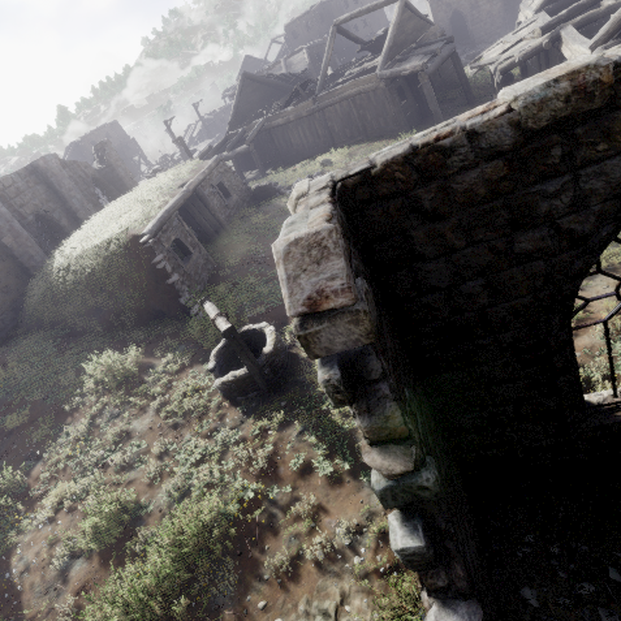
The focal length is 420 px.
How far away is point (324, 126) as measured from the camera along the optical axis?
25.9 m

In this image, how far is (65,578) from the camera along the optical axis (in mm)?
7151

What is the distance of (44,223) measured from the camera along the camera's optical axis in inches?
754

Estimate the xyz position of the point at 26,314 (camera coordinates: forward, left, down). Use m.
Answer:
(14.95, 10.74, 0.11)

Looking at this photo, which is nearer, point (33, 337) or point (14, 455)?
point (14, 455)

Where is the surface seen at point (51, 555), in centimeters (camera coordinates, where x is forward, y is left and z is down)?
(754, 475, 444)

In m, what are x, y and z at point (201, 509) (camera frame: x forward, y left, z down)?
(7.46, 1.96, 3.49)

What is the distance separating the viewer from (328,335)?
3200 millimetres

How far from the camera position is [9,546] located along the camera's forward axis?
7899mm

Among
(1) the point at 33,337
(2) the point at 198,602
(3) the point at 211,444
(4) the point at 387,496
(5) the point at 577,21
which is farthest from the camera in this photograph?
(5) the point at 577,21

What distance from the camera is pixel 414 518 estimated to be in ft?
13.0

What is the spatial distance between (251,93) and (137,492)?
33093mm

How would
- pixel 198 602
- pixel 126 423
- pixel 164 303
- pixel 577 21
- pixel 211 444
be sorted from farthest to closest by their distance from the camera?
1. pixel 577 21
2. pixel 164 303
3. pixel 126 423
4. pixel 211 444
5. pixel 198 602

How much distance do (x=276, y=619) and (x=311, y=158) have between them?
2502cm

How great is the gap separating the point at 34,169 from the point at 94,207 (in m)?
3.62

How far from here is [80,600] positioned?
683cm

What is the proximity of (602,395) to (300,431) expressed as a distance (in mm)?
5089

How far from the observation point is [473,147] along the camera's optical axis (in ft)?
12.7

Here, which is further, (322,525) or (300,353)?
(300,353)

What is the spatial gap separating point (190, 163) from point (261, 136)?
12699mm

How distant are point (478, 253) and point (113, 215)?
14138mm

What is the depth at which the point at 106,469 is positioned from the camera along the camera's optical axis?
9.17 metres
